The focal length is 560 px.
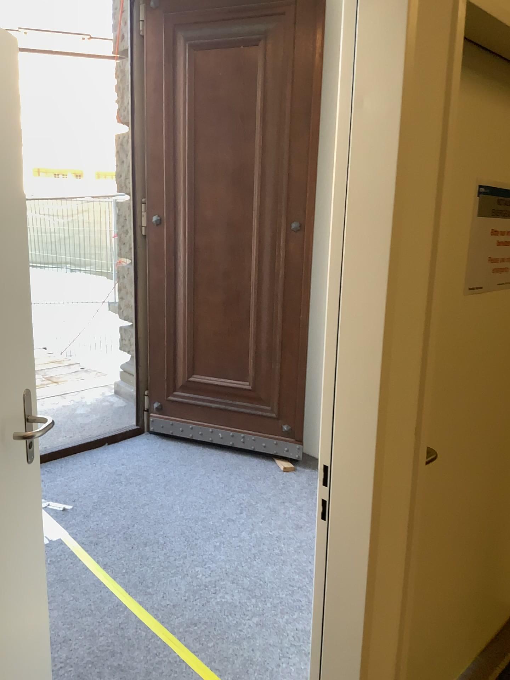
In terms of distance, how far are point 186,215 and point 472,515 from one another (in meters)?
2.48

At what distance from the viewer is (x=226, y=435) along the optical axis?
3.79 m

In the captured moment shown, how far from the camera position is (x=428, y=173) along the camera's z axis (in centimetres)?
110

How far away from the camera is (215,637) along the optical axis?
2.13 meters

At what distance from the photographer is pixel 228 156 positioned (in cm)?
342

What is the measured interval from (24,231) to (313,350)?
87.3 inches

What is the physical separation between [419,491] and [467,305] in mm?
519

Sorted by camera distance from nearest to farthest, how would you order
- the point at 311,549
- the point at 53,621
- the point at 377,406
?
the point at 377,406
the point at 53,621
the point at 311,549

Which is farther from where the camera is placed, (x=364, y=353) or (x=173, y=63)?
(x=173, y=63)

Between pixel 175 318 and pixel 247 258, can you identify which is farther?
pixel 175 318

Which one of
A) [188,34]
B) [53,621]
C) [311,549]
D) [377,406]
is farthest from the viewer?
[188,34]

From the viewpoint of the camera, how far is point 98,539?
2738mm

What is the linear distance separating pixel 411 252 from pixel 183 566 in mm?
1990

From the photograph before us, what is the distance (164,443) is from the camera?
12.9 feet

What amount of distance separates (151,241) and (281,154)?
1.08m

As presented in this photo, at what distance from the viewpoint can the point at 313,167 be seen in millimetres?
3234

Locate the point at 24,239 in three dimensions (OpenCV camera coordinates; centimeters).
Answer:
(-60, -24, 147)

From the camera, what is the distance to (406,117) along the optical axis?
1019 millimetres

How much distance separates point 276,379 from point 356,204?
2566 mm

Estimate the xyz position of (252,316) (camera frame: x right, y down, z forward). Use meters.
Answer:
(-0.01, -0.10, 3.55)

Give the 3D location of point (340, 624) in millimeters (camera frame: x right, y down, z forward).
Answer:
(186, 629, 1219)

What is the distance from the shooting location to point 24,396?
59.5 inches

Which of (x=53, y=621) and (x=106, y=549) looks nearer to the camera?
(x=53, y=621)
